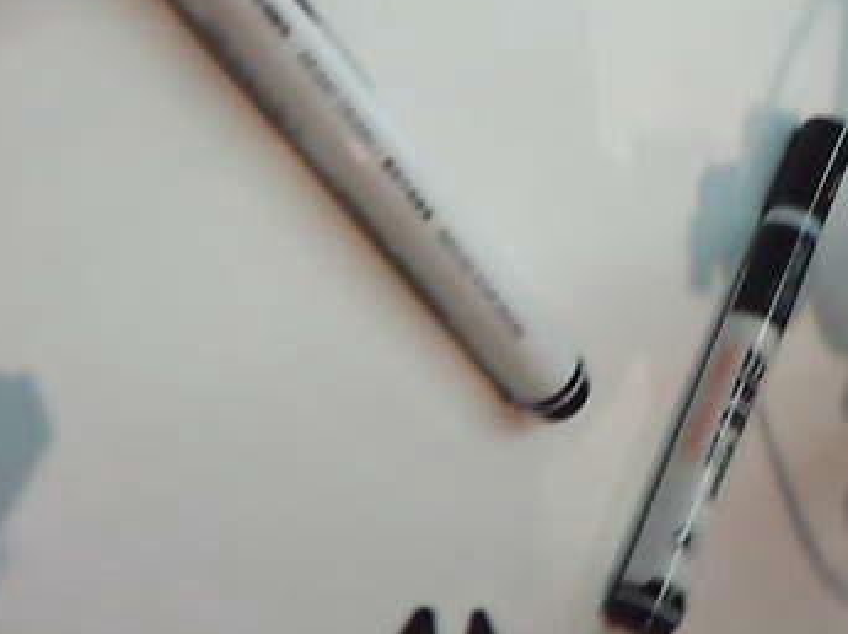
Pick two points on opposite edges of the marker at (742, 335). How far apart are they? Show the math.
Real size ≈ 14.0 cm
Endpoints: (636, 630), (821, 120)
Apparent size = √((821 − 636)² + (630 − 120)²) = 543 px
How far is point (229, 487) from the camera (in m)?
0.18
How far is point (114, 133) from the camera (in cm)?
16.4
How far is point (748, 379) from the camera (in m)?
0.27
